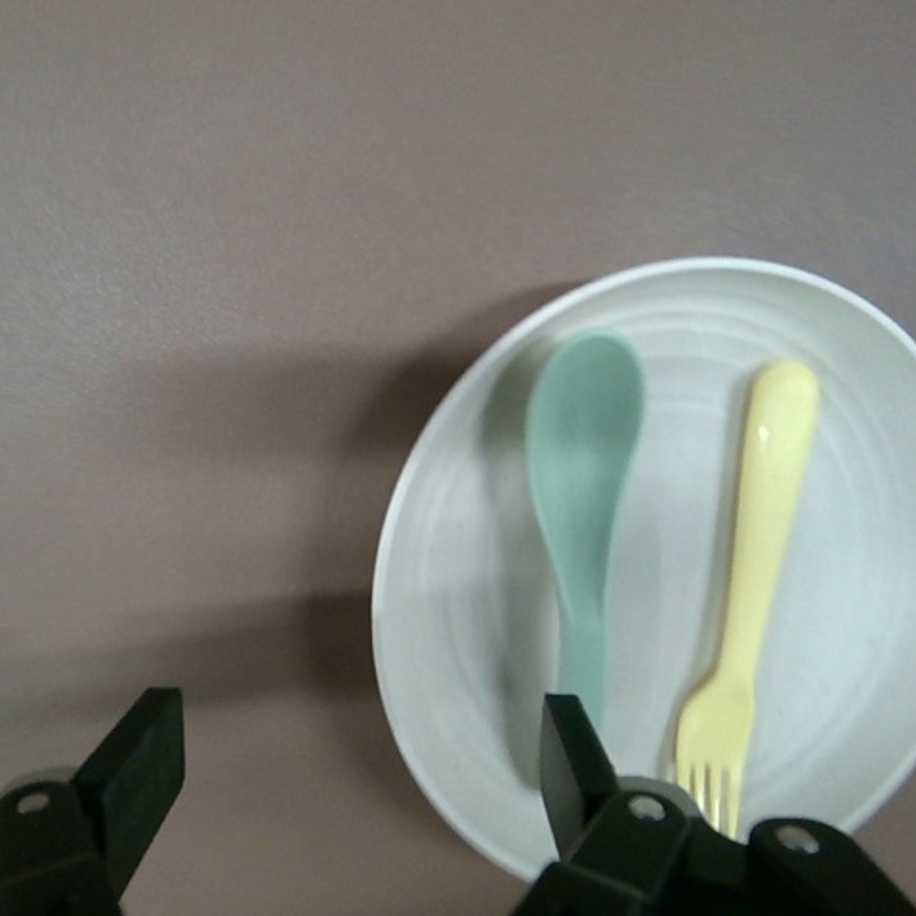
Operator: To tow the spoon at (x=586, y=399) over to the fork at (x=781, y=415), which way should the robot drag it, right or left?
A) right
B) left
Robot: A
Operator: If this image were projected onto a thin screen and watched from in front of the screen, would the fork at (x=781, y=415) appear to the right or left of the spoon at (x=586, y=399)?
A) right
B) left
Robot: A
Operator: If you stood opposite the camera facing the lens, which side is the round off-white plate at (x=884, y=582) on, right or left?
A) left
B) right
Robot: A
